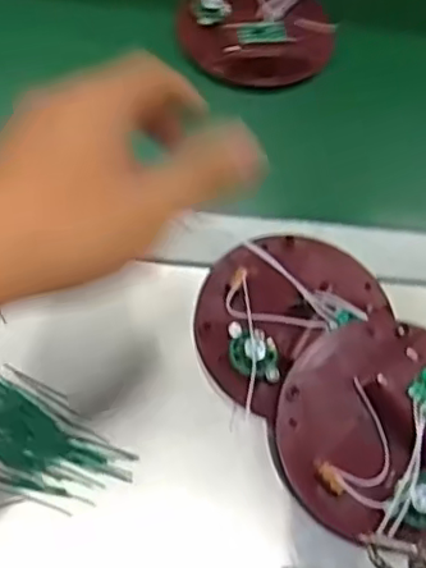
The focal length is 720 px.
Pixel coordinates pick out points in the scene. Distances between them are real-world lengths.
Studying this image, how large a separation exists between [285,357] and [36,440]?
15.2 cm

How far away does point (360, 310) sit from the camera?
0.44 metres

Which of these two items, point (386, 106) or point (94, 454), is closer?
point (94, 454)

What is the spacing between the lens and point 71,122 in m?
0.28

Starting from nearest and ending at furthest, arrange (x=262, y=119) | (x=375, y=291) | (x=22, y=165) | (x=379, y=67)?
(x=22, y=165) < (x=375, y=291) < (x=379, y=67) < (x=262, y=119)

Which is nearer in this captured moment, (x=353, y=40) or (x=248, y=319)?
(x=248, y=319)

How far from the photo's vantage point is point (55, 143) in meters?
0.27

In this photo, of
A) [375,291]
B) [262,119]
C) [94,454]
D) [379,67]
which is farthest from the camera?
[262,119]

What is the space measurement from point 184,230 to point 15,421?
16.4cm

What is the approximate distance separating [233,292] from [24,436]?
150 millimetres

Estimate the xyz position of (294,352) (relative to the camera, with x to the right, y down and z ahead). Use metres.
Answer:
(0.048, 0.040, 0.433)

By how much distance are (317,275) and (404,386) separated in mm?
93

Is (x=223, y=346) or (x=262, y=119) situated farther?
(x=262, y=119)

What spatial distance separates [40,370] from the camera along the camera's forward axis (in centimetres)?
60.3

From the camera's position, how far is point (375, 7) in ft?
3.36

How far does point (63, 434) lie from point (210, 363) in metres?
0.10

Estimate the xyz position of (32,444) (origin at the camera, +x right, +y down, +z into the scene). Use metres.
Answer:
(-0.103, 0.092, 0.411)

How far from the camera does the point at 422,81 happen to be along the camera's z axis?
1.03m

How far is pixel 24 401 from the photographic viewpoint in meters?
0.42

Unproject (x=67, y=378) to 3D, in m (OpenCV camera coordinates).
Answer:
(-0.124, 0.080, 0.609)

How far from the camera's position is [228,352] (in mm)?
440

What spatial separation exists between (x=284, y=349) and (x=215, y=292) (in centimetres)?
5.5

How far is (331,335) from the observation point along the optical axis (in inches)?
16.93
